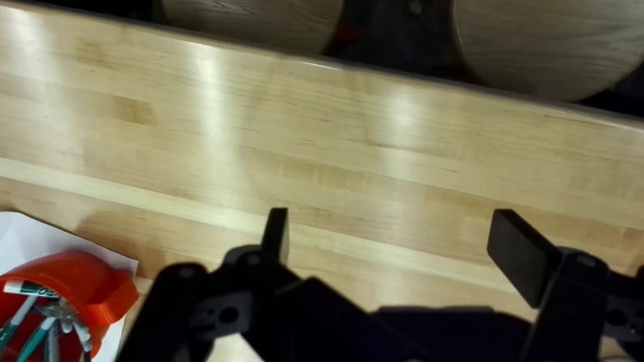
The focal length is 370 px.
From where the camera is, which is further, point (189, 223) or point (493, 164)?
point (189, 223)

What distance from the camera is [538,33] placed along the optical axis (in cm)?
60.4

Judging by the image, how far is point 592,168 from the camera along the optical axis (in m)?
0.348

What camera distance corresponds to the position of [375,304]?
0.441 metres

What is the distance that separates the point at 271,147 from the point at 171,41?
139 mm

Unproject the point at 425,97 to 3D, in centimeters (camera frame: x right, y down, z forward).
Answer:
(9.7, -7.8, 34.5)

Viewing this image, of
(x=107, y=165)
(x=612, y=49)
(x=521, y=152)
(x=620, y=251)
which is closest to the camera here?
(x=521, y=152)

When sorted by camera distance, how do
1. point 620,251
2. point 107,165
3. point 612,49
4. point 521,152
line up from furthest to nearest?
point 612,49 → point 107,165 → point 620,251 → point 521,152

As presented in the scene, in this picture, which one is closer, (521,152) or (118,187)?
(521,152)

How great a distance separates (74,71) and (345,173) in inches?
11.93

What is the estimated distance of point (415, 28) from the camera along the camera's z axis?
1080 millimetres

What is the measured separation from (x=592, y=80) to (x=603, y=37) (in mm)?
70

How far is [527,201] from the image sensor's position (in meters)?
0.369

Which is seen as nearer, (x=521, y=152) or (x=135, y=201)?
(x=521, y=152)

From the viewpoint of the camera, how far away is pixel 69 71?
15.26 inches

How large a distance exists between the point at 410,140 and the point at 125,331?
483 mm

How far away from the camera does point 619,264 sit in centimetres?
38.2

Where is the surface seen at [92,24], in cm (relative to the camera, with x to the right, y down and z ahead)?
(-22.6, -15.5, 36.4)

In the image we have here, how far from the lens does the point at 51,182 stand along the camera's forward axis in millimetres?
448

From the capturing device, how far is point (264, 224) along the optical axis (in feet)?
1.379

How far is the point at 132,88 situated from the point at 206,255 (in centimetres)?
20.7

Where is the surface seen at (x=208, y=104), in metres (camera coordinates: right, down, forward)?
(-0.116, -0.079, 0.377)

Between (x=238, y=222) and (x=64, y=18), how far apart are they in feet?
0.884
